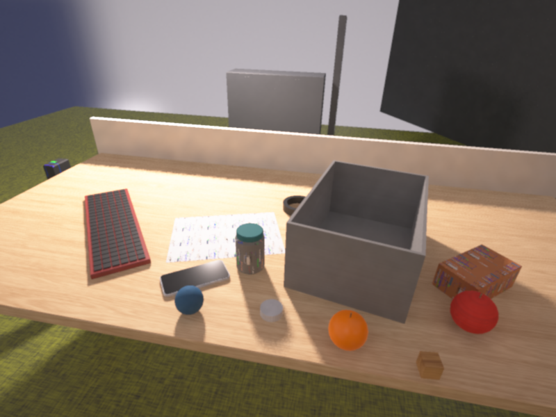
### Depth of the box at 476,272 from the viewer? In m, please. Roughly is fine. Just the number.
0.70

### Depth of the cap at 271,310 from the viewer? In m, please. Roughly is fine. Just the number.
0.66

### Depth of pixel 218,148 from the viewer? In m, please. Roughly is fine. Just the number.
1.33

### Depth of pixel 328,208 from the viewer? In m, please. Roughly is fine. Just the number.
1.01

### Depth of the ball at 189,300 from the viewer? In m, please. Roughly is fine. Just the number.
0.63

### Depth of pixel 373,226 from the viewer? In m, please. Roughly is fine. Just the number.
0.96

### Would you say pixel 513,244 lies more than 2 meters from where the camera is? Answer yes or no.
No

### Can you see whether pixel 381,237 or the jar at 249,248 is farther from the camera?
pixel 381,237

